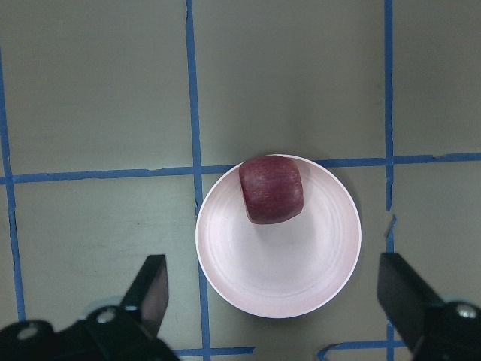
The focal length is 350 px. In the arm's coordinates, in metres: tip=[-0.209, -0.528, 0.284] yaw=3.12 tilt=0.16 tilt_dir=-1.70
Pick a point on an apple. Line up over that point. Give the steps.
Apple: pixel (271, 183)
Going straight down, the gripper lands at: (259, 206)
Error right in the image: about 0.012 m
Error up in the image: about 0.024 m
Image right, in the arm's axes = (cos(yaw), sin(yaw)) = (cos(3.12), sin(3.12)) = (-1.000, 0.022)
Image up, in the arm's axes = (-sin(yaw), cos(yaw)) = (-0.022, -1.000)
Move = error right * image right + error up * image up = 0.012 * (-1.000, 0.022) + 0.024 * (-0.022, -1.000) = (-0.013, -0.024) m
Goal = tip + move = (-0.209, -0.528) + (-0.013, -0.024) = (-0.222, -0.552) m
Length of the move = sqrt((-0.013)^2 + (-0.024)^2) = 0.027 m
Lined up already (within 0.02 m)? 0.027 >= 0.02, so no
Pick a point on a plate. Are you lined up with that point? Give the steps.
Plate: pixel (279, 270)
Going straight down, the gripper lands at: (259, 206)
Error right in the image: about 0.027 m
Error up in the image: about -0.091 m
Image right, in the arm's axes = (cos(yaw), sin(yaw)) = (cos(3.12), sin(3.12)) = (-1.000, 0.022)
Image up, in the arm's axes = (-sin(yaw), cos(yaw)) = (-0.022, -1.000)
Move = error right * image right + error up * image up = 0.027 * (-1.000, 0.022) + (-0.091) * (-0.022, -1.000) = (-0.025, 0.092) m
Goal = tip + move = (-0.209, -0.528) + (-0.025, 0.092) = (-0.234, -0.436) m
Length of the move = sqrt((-0.025)^2 + 0.092^2) = 0.095 m
Lined up (within 0.02 m)? 0.095 >= 0.02, so no
